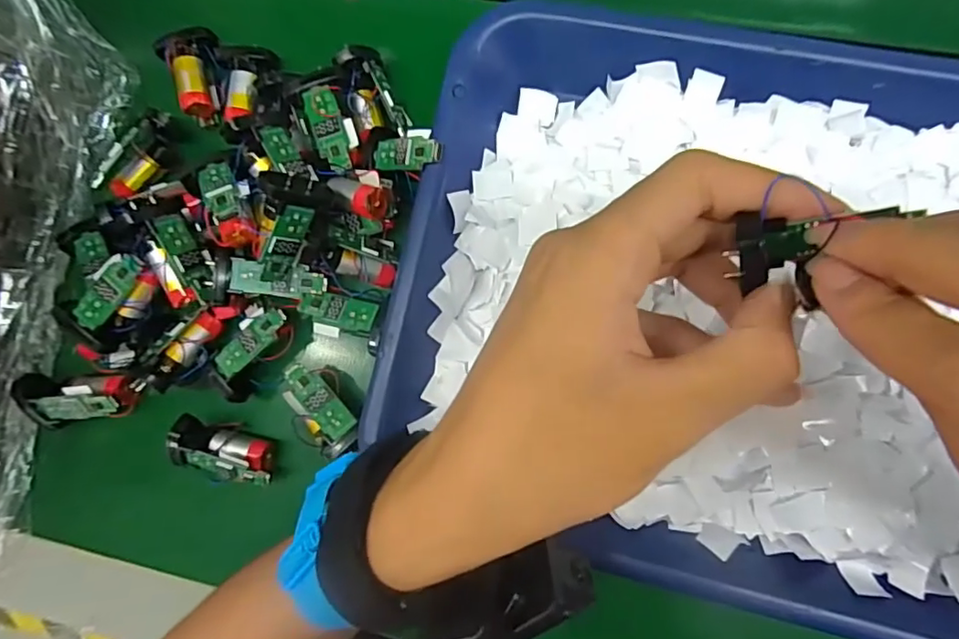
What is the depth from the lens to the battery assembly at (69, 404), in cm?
29.9
